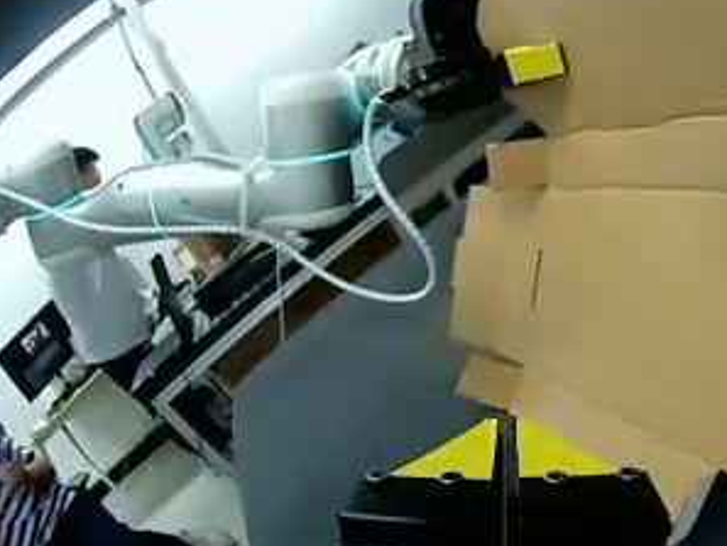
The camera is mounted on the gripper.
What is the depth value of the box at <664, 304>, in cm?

24.0 centimeters

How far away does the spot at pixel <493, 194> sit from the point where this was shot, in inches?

16.3 inches

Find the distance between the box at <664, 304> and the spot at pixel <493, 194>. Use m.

0.199 meters

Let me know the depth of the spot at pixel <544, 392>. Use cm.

34.2 centimeters

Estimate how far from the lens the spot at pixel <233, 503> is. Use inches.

85.2 inches

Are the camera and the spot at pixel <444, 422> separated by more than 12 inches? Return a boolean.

true

